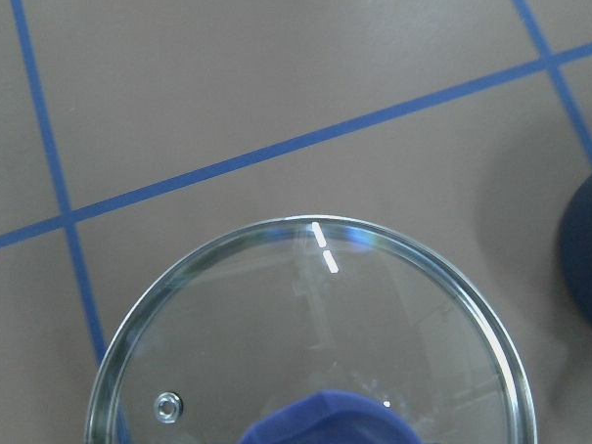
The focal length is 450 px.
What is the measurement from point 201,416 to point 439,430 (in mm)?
116

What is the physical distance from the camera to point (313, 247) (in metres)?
0.235

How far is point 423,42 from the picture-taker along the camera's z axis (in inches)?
14.13

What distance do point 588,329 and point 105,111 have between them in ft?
1.319

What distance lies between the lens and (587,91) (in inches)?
13.61

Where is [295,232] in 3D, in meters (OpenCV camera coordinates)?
(-0.001, 0.005, 0.231)

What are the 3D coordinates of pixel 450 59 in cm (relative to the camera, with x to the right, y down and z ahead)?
(12.1, -12.8, 35.6)

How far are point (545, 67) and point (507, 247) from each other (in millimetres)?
144

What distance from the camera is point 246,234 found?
0.740 feet

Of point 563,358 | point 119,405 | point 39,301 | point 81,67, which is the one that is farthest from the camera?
point 81,67

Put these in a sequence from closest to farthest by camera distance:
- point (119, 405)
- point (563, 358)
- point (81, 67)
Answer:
1. point (119, 405)
2. point (563, 358)
3. point (81, 67)

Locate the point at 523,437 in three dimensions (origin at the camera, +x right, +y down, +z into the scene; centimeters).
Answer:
(10.5, 10.0, 21.0)

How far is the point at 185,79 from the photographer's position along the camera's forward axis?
14.48 inches

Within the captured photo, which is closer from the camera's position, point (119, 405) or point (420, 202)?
point (119, 405)

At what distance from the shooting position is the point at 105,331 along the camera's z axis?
1.133 feet

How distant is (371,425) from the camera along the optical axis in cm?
16.4

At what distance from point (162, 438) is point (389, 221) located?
211 millimetres

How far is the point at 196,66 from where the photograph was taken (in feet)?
1.210

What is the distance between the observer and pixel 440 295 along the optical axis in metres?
0.230

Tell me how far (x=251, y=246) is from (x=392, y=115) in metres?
0.184

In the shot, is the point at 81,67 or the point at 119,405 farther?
the point at 81,67

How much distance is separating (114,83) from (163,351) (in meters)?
0.246
